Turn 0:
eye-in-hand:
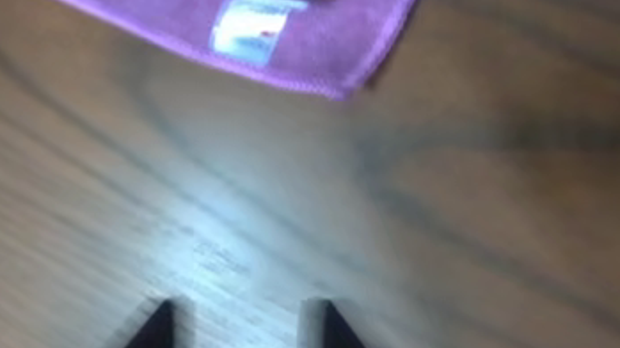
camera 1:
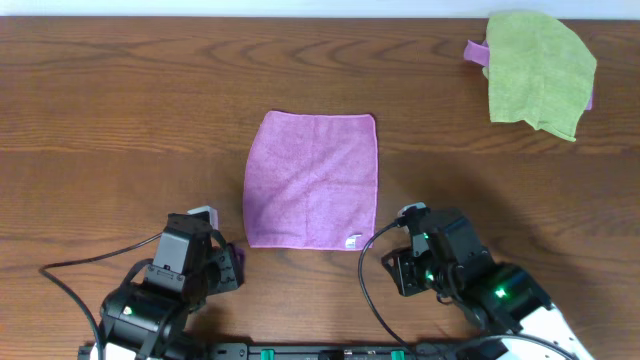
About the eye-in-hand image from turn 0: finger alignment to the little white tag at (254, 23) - 0.3 cm right, 2.5 cm up.
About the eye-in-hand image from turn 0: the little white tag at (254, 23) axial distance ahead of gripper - 11.8 cm.
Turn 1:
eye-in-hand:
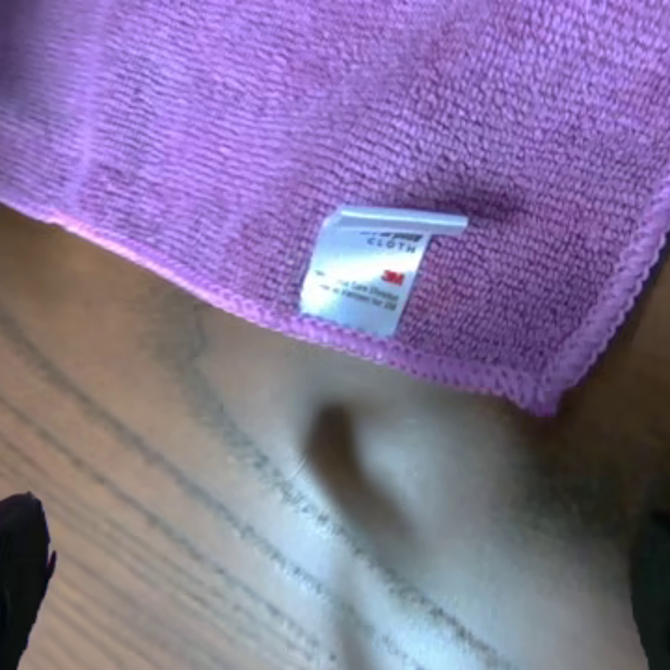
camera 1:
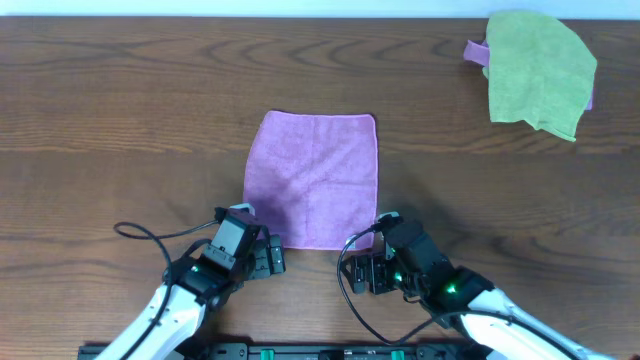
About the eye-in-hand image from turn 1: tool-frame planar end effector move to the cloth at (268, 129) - 1.4 cm left, 5.8 cm up.
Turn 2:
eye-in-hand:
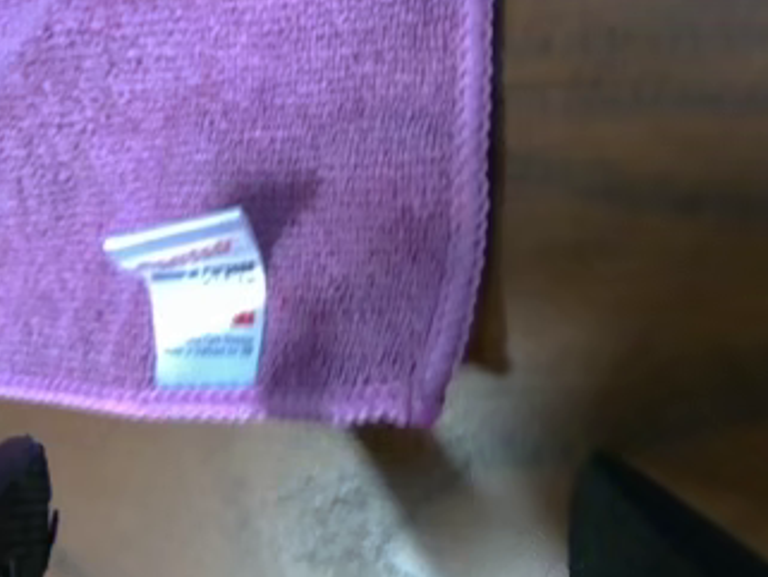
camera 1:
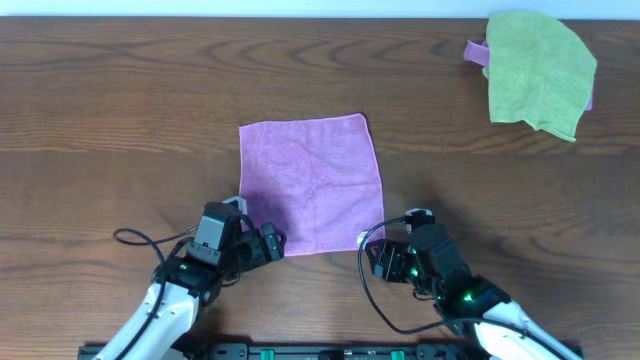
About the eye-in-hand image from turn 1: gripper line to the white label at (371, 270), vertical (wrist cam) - 3.6 cm up.
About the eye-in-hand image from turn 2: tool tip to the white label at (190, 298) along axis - 4.1 cm.
